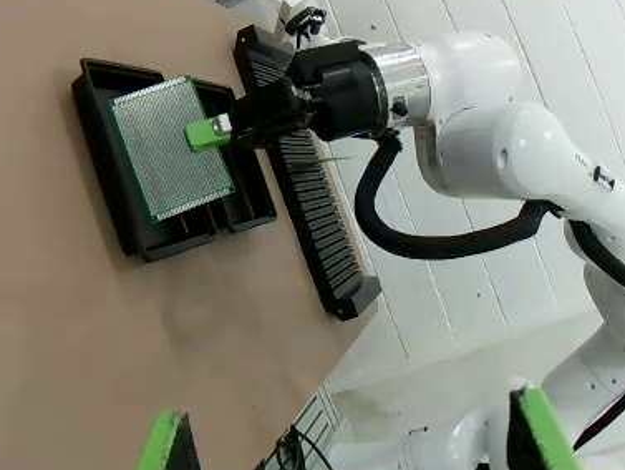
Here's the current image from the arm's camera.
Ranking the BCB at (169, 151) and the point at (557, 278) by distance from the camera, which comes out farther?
point at (557, 278)
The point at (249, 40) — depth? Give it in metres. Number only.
0.90
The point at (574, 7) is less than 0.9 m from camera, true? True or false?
False
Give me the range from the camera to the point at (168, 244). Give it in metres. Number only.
0.55
